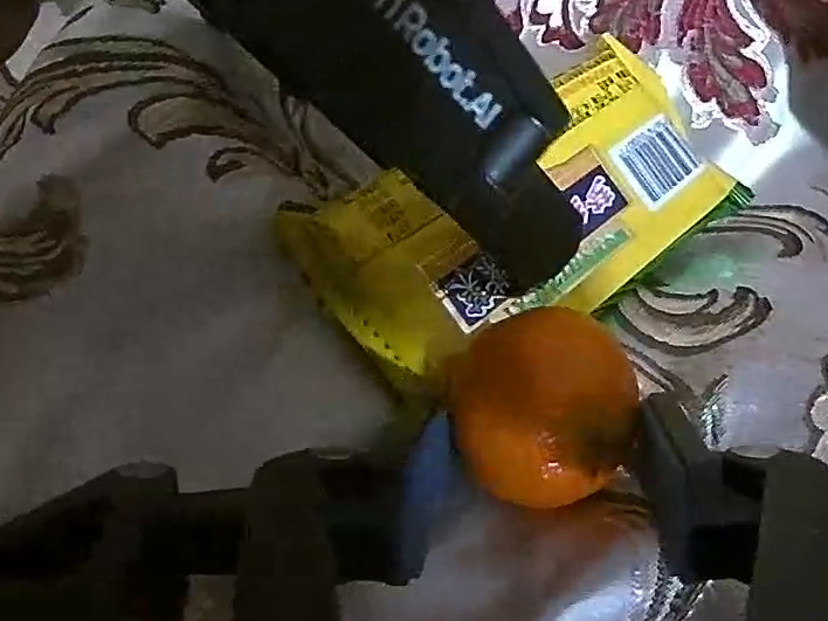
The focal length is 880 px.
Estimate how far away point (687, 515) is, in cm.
10.2
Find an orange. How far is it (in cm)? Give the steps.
Position in the image: (544, 390)
Edges: (511, 317), (579, 499)
Size in pixels = sqrt((579 - 511)^2 + (499 - 317)^2) = 194 px
True size: about 3.5 cm
Depth = focal length * true size / size in pixels = 880 * 3.5 / 194 = 15.9 cm
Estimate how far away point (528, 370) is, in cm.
14.8
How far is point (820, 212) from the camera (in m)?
0.234
